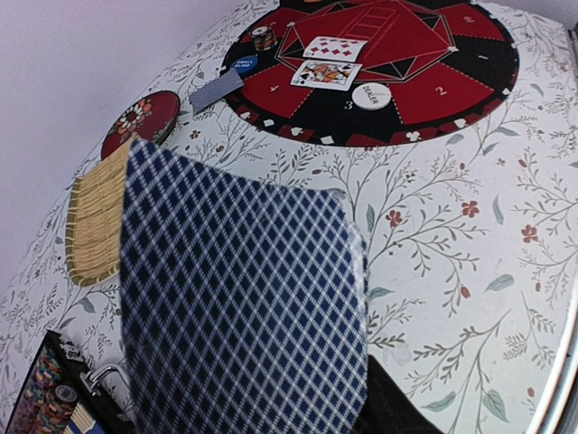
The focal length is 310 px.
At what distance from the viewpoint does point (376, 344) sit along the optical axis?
0.218 metres

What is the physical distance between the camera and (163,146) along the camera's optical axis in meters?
0.415

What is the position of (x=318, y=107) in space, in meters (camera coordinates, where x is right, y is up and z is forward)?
(0.038, 0.128, 0.356)

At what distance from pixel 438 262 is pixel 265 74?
0.348m

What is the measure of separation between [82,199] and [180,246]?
0.422 metres

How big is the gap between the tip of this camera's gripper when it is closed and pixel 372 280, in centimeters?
16.6

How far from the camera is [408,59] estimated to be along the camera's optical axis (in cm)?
36.0

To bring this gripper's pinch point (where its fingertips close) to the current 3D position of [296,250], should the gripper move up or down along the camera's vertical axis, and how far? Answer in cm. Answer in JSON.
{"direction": "up", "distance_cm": 4.3}

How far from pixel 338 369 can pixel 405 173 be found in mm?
252

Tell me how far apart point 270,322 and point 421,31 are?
0.490m

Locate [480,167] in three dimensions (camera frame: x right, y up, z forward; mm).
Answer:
(191, 45, 260)

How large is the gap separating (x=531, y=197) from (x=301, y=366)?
0.948 feet

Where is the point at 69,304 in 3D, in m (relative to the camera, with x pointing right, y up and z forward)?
(-0.290, -0.121, 0.329)

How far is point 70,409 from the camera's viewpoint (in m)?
0.226

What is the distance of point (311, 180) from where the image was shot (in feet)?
1.018

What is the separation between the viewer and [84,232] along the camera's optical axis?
350mm

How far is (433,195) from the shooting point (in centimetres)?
26.3

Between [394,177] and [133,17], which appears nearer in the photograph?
[394,177]

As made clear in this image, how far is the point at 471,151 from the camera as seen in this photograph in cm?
27.1

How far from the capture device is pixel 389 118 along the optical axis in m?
0.318

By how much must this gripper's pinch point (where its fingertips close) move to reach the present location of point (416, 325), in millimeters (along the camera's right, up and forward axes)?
(102, -36, 122)

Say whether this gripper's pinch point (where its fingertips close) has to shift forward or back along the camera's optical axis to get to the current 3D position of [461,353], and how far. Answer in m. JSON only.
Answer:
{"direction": "forward", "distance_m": 0.100}

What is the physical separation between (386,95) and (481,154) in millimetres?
131

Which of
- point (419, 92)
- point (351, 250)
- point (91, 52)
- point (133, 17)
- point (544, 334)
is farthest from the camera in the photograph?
point (133, 17)

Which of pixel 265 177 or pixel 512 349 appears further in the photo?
pixel 265 177

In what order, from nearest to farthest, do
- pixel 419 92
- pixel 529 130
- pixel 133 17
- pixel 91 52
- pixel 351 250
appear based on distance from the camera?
pixel 351 250 → pixel 529 130 → pixel 419 92 → pixel 91 52 → pixel 133 17

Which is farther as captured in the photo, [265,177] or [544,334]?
[265,177]
